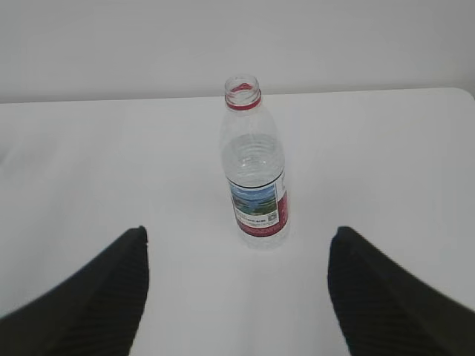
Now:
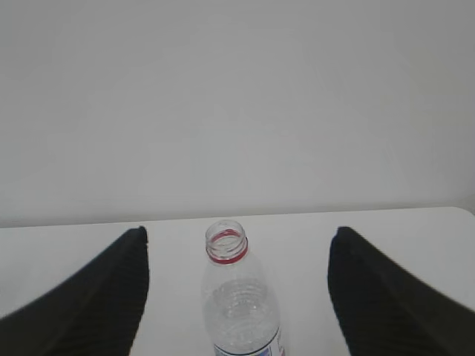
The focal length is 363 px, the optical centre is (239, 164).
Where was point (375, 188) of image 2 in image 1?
[383, 69]
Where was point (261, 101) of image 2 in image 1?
out of view
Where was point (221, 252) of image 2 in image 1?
[238, 100]
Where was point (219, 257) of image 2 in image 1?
[236, 104]
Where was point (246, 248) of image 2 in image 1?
[259, 99]
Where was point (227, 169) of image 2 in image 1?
[240, 47]
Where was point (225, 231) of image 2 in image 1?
[242, 85]
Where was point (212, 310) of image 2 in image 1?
[228, 152]
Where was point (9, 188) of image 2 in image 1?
[30, 61]
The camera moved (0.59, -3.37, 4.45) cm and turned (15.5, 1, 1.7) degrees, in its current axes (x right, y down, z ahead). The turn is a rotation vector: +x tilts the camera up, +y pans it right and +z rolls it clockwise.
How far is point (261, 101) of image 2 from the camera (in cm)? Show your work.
In image 1: out of view, so can't triangulate
Estimated depth ≈ 51.2 cm
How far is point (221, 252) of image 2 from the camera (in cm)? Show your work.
In image 1: (238, 100)
Lens distortion: small
Corrected for the turn = (238, 100) rotated by (-15.5, -1, -1.7) degrees = (231, 199)
Parallax in y = 199 − 252 = -53 px
Pixels from centre = 199 − 164 = 35 px
Depth = (focal length × move down − pixels from centre × move ahead) ÷ parallax = (363 × (-3.37) − 35 × 4.45) ÷ (-53) = (-1223.31 − 155.75) ÷ (-53) = -1379.06 ÷ (-53) = 26.0 cm
